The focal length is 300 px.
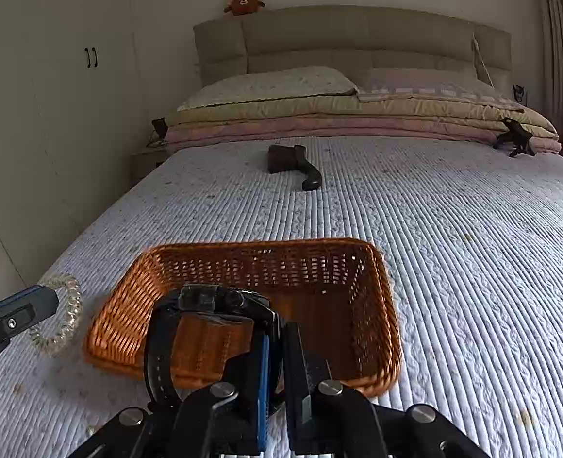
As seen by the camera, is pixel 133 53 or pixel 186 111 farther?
pixel 133 53

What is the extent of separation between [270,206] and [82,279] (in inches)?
14.61

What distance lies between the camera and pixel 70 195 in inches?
46.99

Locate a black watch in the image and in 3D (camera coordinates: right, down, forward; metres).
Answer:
(205, 300), at (-0.030, 0.028, 0.114)

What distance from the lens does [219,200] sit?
622 millimetres

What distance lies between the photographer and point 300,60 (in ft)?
4.666

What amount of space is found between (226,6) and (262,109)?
1.011 m

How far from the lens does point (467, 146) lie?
911 millimetres

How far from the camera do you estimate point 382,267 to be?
28.4 cm

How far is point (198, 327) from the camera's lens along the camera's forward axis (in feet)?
1.032

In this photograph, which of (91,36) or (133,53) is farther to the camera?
(133,53)

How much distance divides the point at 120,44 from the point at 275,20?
3.234ft

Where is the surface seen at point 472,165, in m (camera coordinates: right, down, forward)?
(0.553, -0.196, 0.728)

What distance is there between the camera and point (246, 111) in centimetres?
106.1

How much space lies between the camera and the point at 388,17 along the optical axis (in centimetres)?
125.7

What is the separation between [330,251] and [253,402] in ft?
0.901

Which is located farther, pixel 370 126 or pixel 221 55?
pixel 221 55

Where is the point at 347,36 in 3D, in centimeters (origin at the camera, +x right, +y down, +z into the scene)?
(35.2, -104.3, 133.8)
